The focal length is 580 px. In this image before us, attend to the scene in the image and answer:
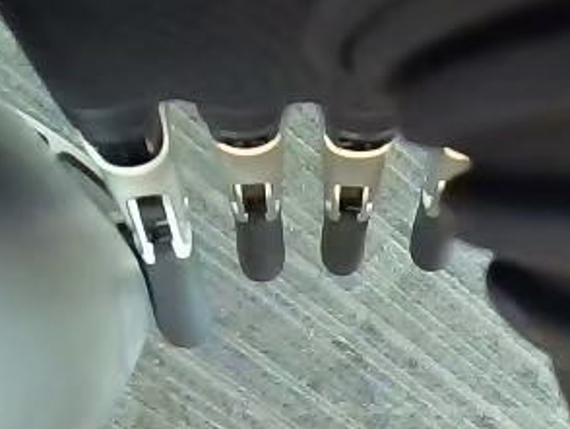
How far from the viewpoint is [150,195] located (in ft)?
0.476

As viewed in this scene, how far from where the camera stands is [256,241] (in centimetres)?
21.5

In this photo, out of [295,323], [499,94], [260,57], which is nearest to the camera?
[499,94]

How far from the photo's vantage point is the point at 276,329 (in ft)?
2.094

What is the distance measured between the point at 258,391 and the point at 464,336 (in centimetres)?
24.6

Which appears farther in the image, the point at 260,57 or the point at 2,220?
the point at 2,220

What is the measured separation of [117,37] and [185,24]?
1.1cm

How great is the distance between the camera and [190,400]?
2.081ft

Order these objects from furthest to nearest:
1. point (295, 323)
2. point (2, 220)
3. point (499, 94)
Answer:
1. point (295, 323)
2. point (2, 220)
3. point (499, 94)

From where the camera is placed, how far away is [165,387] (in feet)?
2.080

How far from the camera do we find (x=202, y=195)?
0.614 metres

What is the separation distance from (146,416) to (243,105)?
0.613 m

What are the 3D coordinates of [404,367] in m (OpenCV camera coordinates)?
(0.138, 0.175, 0.648)

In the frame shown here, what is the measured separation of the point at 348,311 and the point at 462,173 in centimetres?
58.5

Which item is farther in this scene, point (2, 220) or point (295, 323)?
point (295, 323)

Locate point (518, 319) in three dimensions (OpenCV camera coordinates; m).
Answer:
(0.029, 0.013, 0.069)

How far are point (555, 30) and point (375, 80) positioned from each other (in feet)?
0.071

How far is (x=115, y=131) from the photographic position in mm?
108

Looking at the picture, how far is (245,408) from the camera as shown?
0.639 meters

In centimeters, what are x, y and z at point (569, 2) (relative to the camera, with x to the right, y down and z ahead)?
(2.4, -1.7, 5.0)

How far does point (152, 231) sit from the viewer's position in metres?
0.161

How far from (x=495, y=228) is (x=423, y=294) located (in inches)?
23.96
